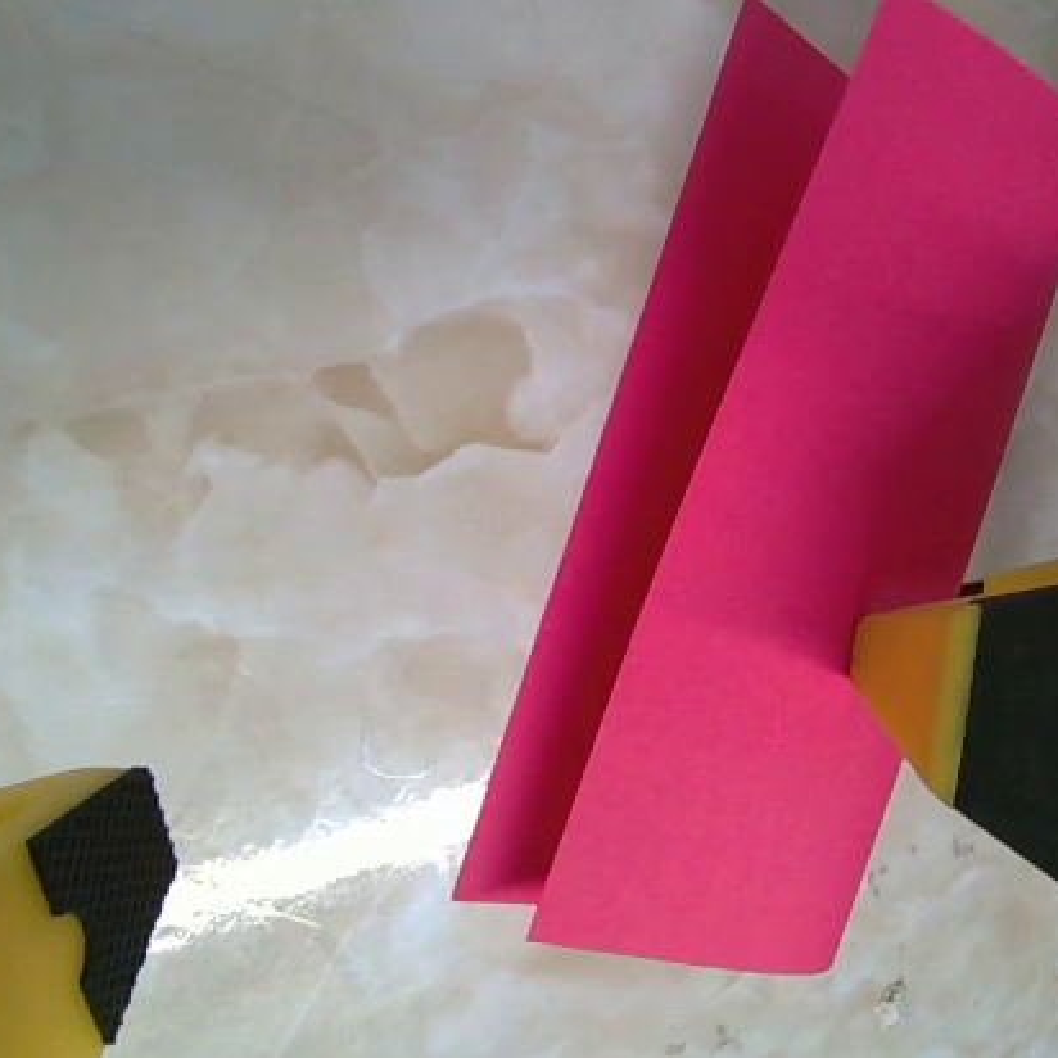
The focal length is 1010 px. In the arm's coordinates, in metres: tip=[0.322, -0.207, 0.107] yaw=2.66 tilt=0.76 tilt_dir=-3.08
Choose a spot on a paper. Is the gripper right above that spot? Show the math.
Paper: pixel (684, 807)
Where the gripper would land: (299, 627)
Offset right in the picture ≈ 0.068 m
Offset up in the picture ≈ -0.042 m
Picture right, in the arm's axes = (cos(yaw), sin(yaw)) = (cos(2.66), sin(2.66)) = (-0.886, 0.463)
Picture up, in the arm's axes = (-sin(yaw), cos(yaw)) = (-0.463, -0.886)
Move = offset right · picture right + offset up · picture up = 0.068 · (-0.886, 0.463) + (-0.042) · (-0.463, -0.886) = (-0.041, 0.069) m
New position = tip + move = (0.322, -0.207) + (-0.041, 0.069) = (0.281, -0.138) m
Length of the move = √((-0.041)² + 0.069²) = 0.080 m
Lined up (within 0.02 m)? 0.080 ≥ 0.02, so no
